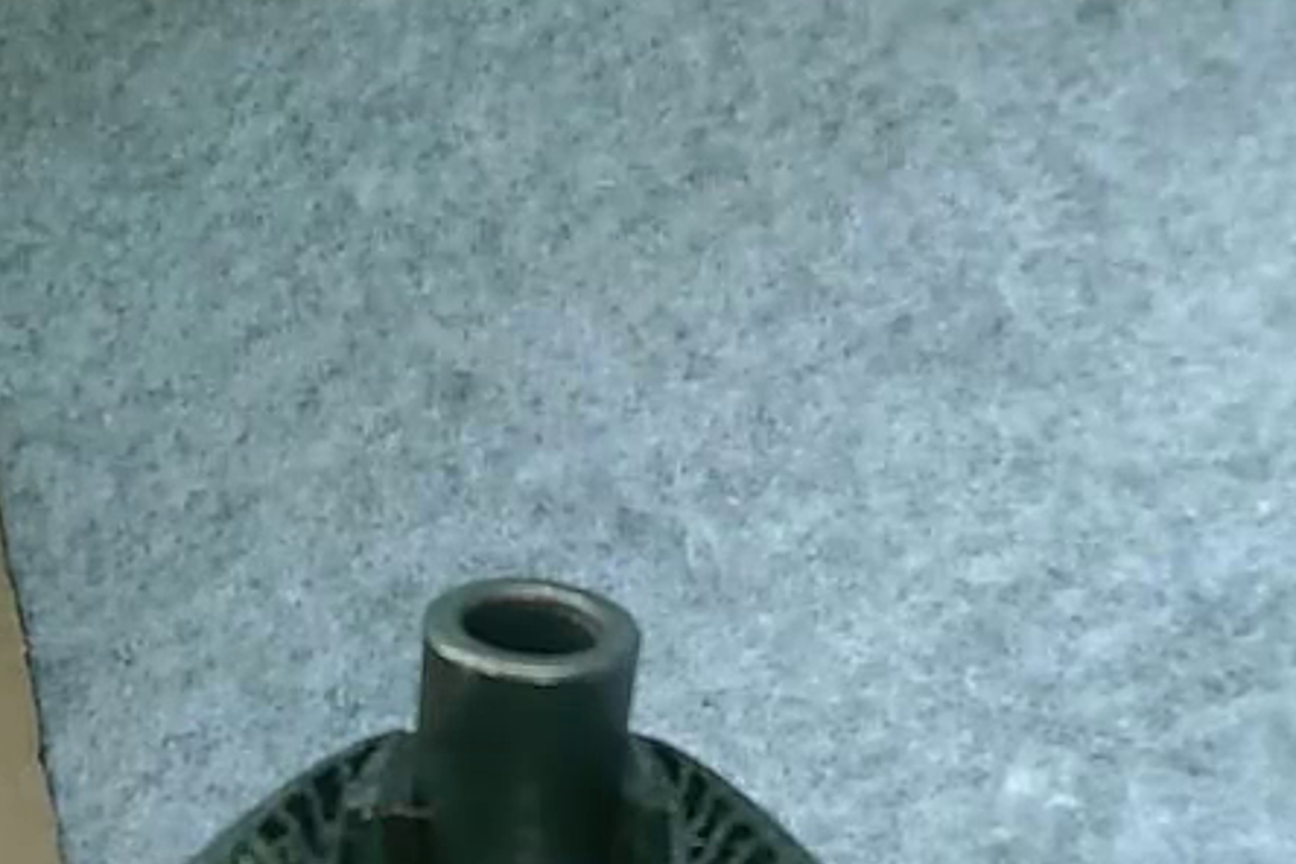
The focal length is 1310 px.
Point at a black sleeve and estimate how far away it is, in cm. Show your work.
Location: (521, 842)
Endpoints: (375, 799), (652, 799)
Span in the image = 652 - 375 = 277 px
Physical span ≈ 2.4 cm
Distance = focal length · physical span / span in the image = 1310 · 2.4 / 277 = 11.4 cm
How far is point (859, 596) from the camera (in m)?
0.181
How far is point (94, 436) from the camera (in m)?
0.247
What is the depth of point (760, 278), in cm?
20.4
